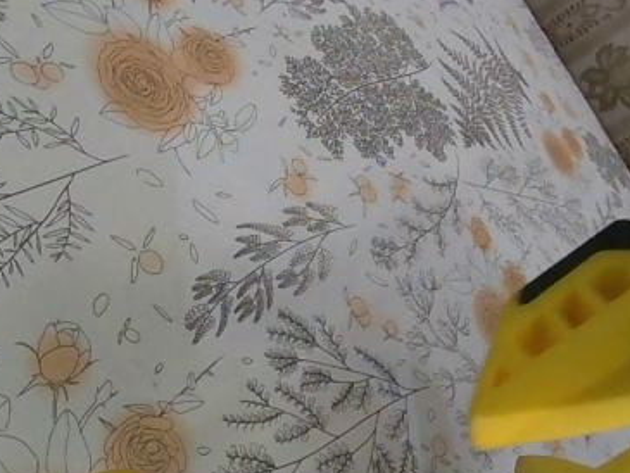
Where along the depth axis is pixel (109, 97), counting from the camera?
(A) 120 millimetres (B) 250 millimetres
B
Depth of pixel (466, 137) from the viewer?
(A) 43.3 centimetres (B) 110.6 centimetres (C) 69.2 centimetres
A
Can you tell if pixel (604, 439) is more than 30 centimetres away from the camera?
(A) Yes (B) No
A
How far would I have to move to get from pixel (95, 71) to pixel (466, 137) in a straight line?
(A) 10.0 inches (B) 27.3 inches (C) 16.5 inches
A
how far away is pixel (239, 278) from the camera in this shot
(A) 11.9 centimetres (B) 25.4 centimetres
B
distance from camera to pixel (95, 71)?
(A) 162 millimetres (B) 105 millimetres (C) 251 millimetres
C
